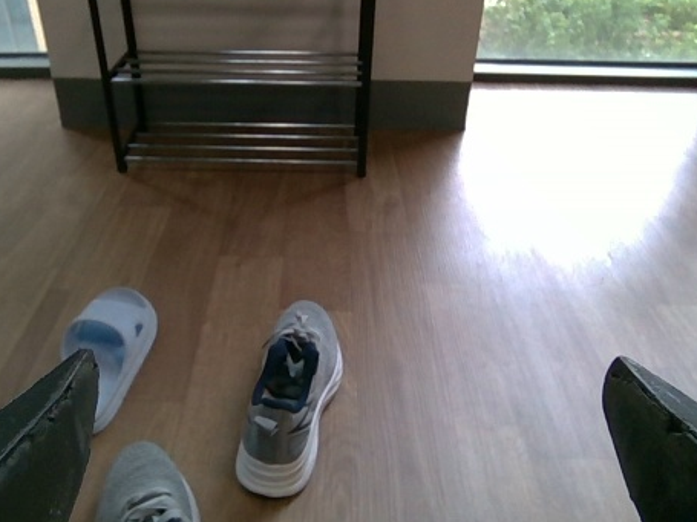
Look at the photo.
Question: Estimate the true distance between the surface at (469, 256) and the surface at (428, 193).
Answer: Approx. 21.2 centimeters.

Question: Distance to the surface at (469, 256) exceeds distance to the surface at (140, 407) by how much?
Answer: Approx. 30.5 centimeters.

Question: For the surface at (414, 421) and the surface at (685, 247), whose distance to the camera is larger?
Answer: The surface at (685, 247).

Question: How far is the surface at (140, 407) away from the surface at (535, 283)?
Answer: Approx. 60.4 centimeters.

Question: Depth reading at the surface at (428, 193)?
Answer: Approx. 118.3 centimeters.

